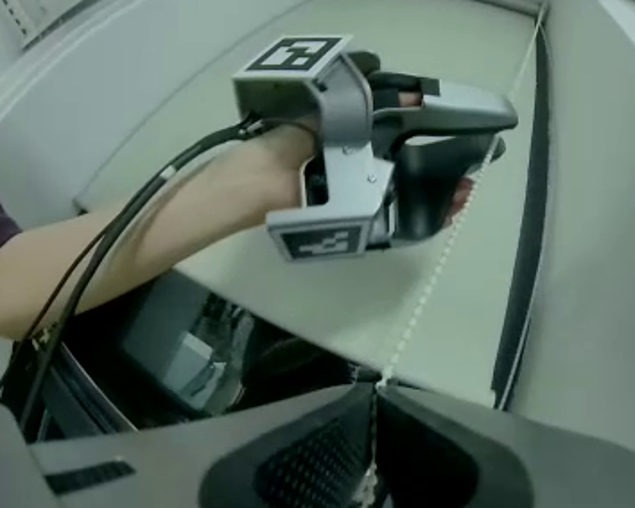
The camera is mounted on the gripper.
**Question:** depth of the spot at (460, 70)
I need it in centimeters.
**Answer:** About 43.7 centimeters from the camera.

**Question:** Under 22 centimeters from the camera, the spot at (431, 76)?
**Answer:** no

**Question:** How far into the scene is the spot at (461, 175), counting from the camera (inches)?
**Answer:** I'd estimate 7.0 inches.

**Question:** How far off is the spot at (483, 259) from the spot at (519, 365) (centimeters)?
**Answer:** They're about 13.2 centimeters apart.

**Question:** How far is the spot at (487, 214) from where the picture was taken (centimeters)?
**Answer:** The depth is 30.7 centimeters.

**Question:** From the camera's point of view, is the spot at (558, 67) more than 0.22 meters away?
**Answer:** yes

